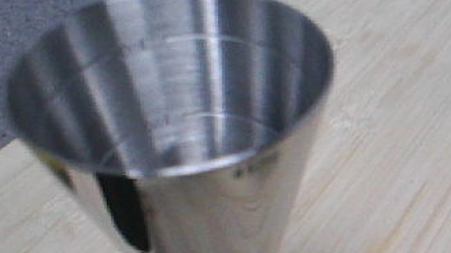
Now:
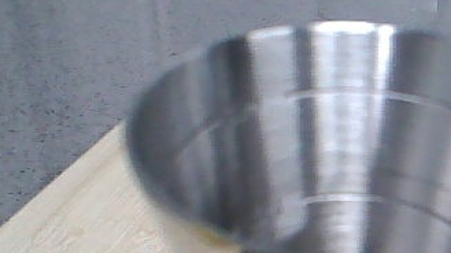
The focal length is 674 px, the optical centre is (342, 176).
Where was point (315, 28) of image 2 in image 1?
moved
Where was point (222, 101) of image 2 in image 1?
moved
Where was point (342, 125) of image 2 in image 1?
moved
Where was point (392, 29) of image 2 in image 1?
moved
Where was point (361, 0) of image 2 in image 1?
out of view
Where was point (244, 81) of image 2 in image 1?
moved
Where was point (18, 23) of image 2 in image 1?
out of view
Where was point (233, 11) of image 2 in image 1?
out of view
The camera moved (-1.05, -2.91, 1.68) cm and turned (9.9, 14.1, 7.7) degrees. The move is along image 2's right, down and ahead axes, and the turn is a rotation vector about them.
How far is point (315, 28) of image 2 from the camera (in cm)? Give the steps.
Same point in image 1: it moved, so can't triangulate
Depth by eye ≈ 9.2 cm
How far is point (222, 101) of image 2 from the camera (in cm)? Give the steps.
Same point in image 1: it moved, so can't triangulate
Depth by eye ≈ 8.3 cm
